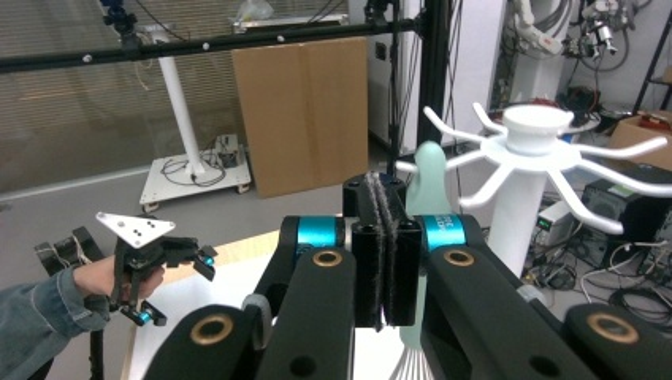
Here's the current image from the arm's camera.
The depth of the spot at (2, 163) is two hundred twenty-six centimetres.
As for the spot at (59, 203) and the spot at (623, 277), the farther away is the spot at (59, 203).
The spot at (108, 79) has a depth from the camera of two hundred twenty-seven centimetres.
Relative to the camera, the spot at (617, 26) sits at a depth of two hundred thirty-five centimetres.
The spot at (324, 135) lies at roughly two hundred eight centimetres from the camera.
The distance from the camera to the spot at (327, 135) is two hundred nine centimetres.
